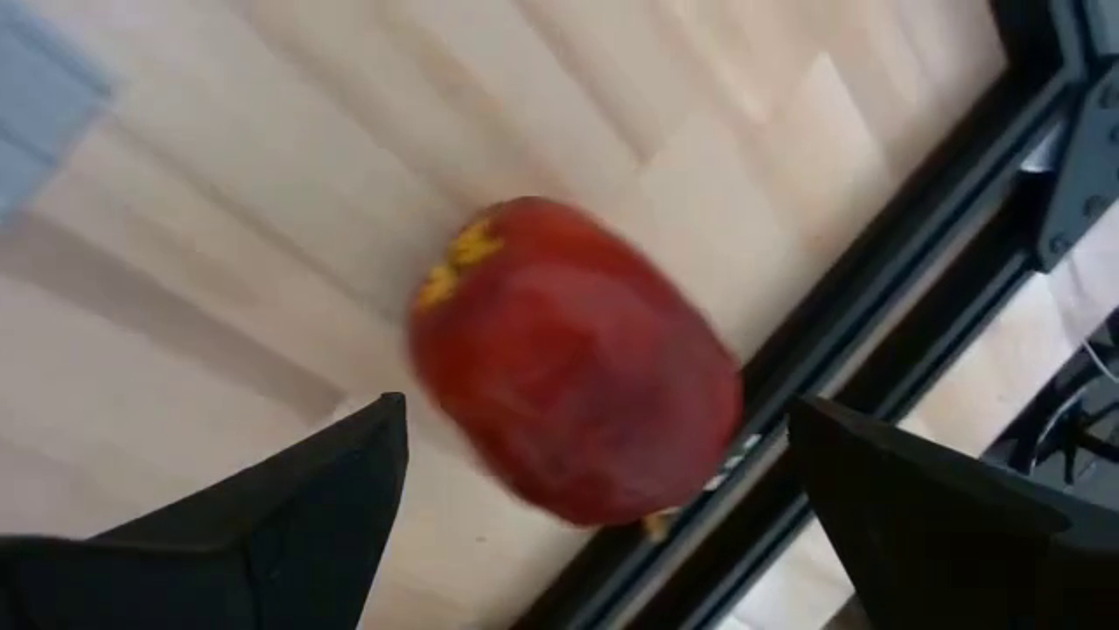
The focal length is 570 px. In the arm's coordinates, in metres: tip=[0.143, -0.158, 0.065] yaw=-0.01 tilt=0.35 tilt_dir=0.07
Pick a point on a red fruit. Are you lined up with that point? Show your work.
Red fruit: at (577, 412)
Where the gripper would land: (575, 374)
Gap right in the image ~ 0.001 m
Gap up in the image ~ -0.009 m
Image right, in the arm's axes = (cos(yaw), sin(yaw)) = (cos(-0.01), sin(-0.01)) = (1.000, -0.010)
Image up, in the arm's axes = (-sin(yaw), cos(yaw)) = (0.010, 1.000)
Move = gap right * image right + gap up * image up = 0.001 * (1.000, -0.010) + (-0.009) * (0.010, 1.000) = (0.001, -0.009) m
New position = tip + move = (0.143, -0.158) + (0.001, -0.009) = (0.144, -0.167) m
Distance to move = sqrt(0.001**2 + (-0.009)**2) = 0.009 m
Lined up (within 0.02 m)? 0.009 < 0.02, so yes
